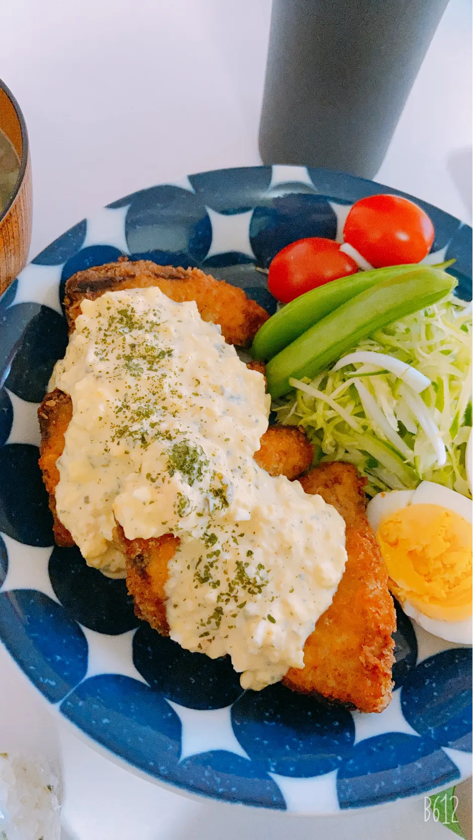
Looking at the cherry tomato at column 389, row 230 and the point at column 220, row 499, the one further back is the cherry tomato at column 389, row 230.
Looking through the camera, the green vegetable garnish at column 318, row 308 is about 27.4 centimeters away.
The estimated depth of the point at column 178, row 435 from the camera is 22.8 centimeters.
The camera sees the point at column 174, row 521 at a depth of 22.1 centimeters.
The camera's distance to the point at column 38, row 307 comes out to 26.4 centimeters.
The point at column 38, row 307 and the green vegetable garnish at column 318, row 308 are 8.9 centimeters apart.
